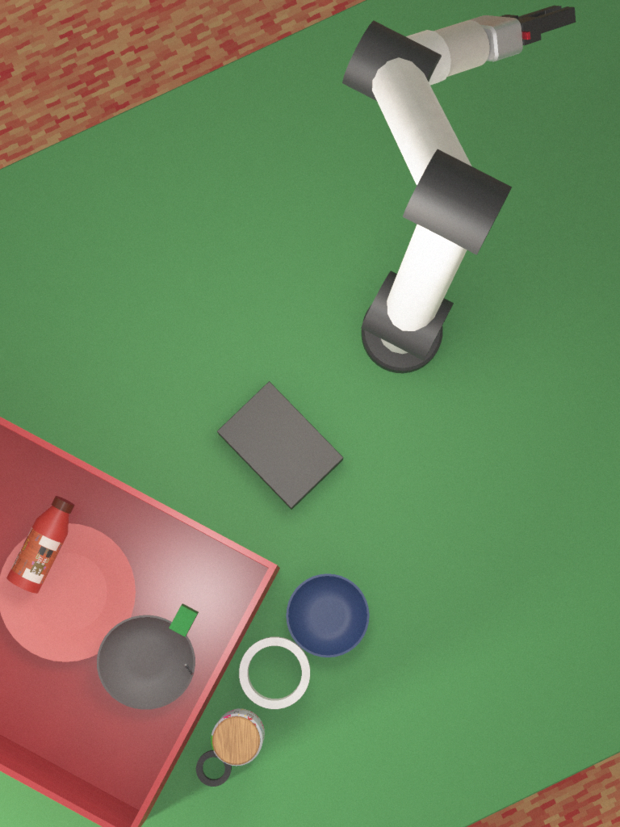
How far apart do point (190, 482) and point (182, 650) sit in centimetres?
23.9

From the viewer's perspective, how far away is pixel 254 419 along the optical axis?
248.0 centimetres

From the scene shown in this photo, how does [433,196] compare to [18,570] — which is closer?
[433,196]

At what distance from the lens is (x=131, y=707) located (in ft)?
8.074

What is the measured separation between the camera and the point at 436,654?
2495 millimetres

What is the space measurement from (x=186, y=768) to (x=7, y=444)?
526 mm

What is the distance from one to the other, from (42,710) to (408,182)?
3.025ft

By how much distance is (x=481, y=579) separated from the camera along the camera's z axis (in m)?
2.506

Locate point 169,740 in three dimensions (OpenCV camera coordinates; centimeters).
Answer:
(-19.7, 46.1, 248.0)

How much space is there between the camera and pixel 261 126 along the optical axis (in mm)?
2576

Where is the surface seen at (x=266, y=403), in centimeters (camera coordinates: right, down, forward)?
(-6.1, -1.4, 248.2)

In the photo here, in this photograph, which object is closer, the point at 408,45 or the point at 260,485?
the point at 408,45

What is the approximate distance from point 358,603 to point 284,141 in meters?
0.680

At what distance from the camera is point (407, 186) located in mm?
2566

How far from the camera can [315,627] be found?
249.5cm

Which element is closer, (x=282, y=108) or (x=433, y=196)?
(x=433, y=196)

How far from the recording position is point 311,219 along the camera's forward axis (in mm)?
2561
